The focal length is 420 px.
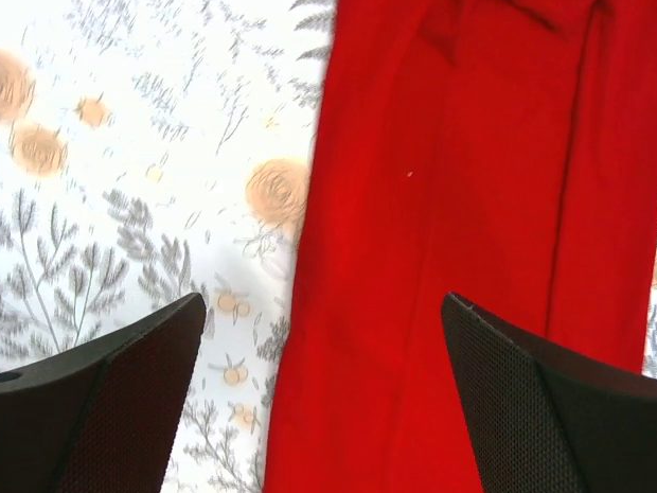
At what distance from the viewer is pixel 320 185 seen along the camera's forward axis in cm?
26.0

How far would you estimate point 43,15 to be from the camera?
23.3cm

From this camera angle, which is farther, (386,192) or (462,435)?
(462,435)

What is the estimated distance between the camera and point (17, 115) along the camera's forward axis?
0.766 feet

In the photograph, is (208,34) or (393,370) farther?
(393,370)

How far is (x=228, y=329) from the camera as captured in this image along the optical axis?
26.1cm

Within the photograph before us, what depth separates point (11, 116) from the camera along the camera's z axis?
23.3cm

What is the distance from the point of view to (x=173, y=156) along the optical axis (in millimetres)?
249

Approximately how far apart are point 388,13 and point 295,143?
100 millimetres

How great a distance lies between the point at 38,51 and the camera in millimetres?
233

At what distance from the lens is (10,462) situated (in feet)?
0.198

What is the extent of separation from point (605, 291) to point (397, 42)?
9.06 inches

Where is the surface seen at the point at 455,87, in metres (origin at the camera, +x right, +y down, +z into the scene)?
(0.082, -0.103, 0.271)

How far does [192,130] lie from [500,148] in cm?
20.1

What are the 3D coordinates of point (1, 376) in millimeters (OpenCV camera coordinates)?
(-61, 24, 76)

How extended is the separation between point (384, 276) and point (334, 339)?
5.2cm

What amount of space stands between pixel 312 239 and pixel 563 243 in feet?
0.592

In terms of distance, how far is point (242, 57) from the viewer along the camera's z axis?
0.253m

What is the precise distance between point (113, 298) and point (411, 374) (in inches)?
7.75

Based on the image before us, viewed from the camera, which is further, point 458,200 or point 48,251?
point 458,200

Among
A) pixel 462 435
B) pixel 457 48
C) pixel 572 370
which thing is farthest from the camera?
pixel 462 435

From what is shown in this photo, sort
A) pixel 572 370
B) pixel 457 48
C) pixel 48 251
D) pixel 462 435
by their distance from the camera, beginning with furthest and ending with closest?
pixel 462 435, pixel 457 48, pixel 48 251, pixel 572 370

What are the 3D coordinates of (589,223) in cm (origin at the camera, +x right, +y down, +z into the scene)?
(18.7, -1.7, 29.7)
